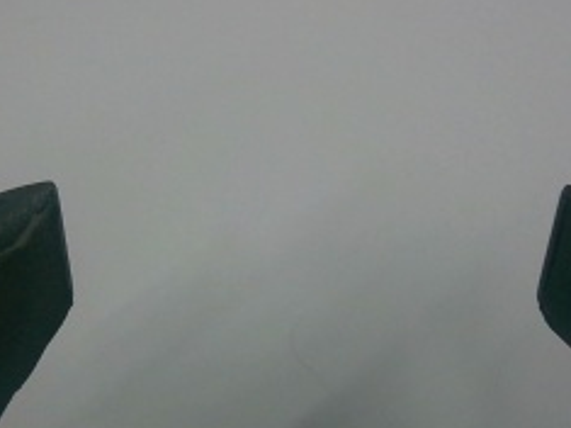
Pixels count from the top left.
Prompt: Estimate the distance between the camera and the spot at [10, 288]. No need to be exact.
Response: About 8 cm

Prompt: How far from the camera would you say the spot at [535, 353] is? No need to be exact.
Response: About 14 cm

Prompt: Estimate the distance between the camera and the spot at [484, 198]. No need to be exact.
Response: About 17 cm

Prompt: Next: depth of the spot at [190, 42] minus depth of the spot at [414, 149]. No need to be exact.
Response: About 6 cm

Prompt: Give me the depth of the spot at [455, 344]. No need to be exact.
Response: About 14 cm

